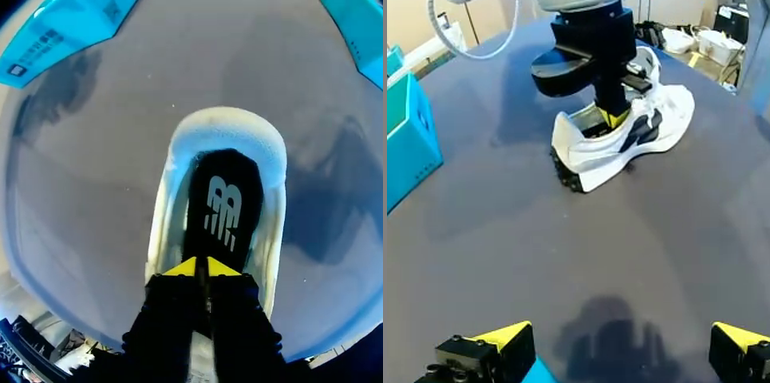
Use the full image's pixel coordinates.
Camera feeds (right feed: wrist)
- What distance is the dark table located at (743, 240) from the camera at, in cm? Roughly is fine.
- 31 cm.
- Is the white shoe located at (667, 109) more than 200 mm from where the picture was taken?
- Yep.
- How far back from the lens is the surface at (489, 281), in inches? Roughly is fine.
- 13 in.
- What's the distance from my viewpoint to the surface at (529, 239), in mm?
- 359 mm.
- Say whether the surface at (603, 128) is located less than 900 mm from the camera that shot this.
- Yep.
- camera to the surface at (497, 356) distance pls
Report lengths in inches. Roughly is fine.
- 3 in.
